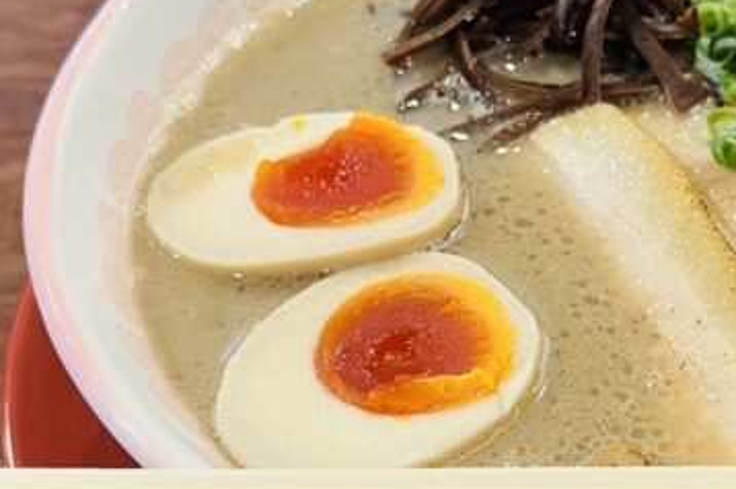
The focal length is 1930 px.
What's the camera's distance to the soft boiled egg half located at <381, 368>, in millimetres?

275 millimetres

